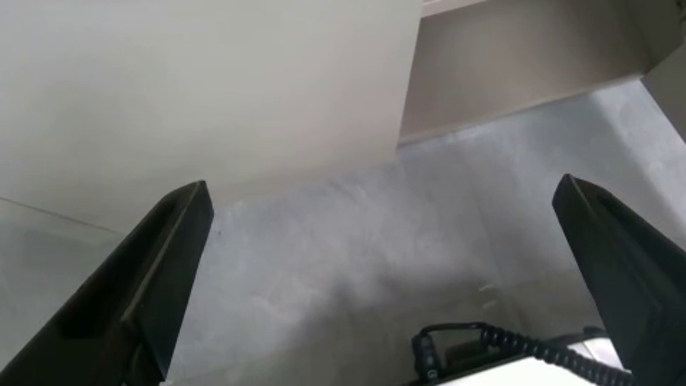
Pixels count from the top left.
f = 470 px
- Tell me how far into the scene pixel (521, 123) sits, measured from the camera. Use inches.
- Approximately 29.6 in
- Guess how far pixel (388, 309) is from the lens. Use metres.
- Approximately 0.705 m
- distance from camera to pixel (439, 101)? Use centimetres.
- Approximately 63.6 cm
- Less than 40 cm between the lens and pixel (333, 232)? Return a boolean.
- False
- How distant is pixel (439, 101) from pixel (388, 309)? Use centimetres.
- Approximately 31.7 cm
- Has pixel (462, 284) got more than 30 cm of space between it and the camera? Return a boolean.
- True
